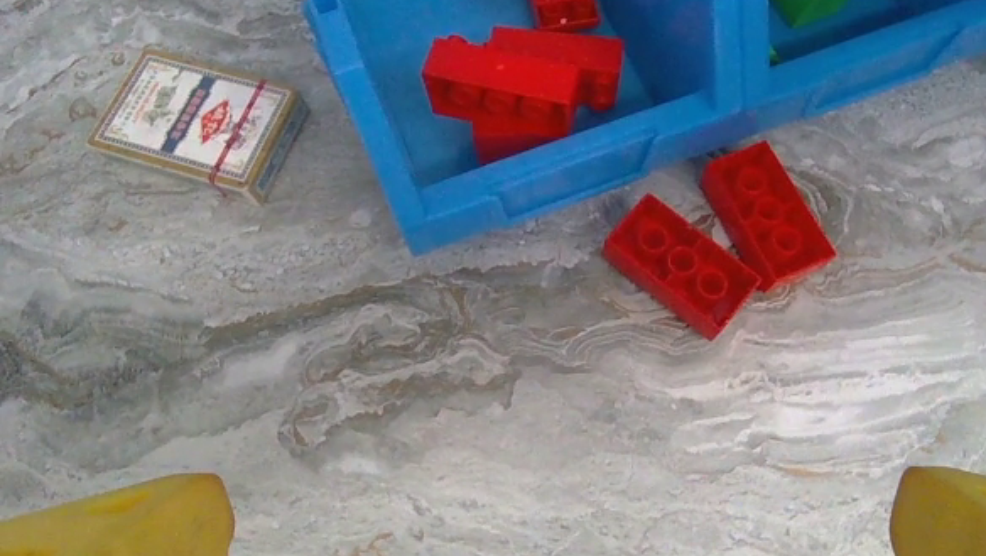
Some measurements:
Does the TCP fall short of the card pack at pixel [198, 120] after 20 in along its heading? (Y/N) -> N
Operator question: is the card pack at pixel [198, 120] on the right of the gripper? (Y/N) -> N
